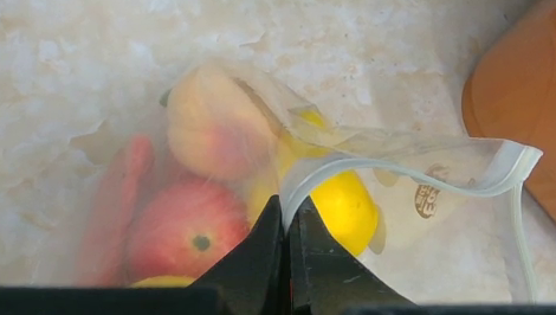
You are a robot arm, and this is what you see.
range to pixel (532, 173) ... 41.5 centimetres
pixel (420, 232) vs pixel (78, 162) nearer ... pixel (78, 162)
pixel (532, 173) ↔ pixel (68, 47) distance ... 37.9 centimetres
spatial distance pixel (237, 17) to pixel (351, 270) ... 35.8 centimetres
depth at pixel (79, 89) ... 37.3 centimetres
